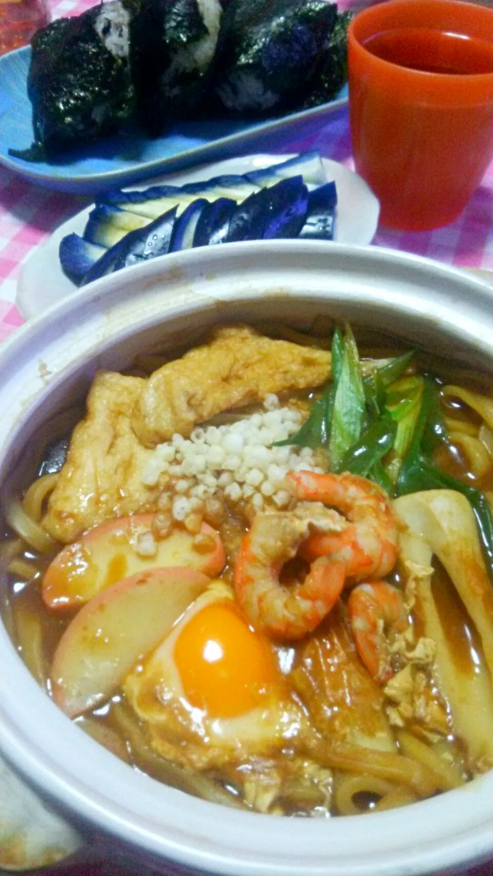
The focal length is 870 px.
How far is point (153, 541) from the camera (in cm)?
31.0
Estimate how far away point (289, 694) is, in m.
0.290
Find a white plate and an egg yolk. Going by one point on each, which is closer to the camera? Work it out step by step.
White plate: at (58, 287), depth ≈ 42.2 cm
Egg yolk: at (224, 662), depth ≈ 28.7 cm
Compare the depths: 28.7 < 42.2
Answer: egg yolk
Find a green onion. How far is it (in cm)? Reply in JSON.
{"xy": [346, 403], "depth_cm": 34.9}
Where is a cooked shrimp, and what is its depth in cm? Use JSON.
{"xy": [269, 563], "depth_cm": 29.7}
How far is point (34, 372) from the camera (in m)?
0.310
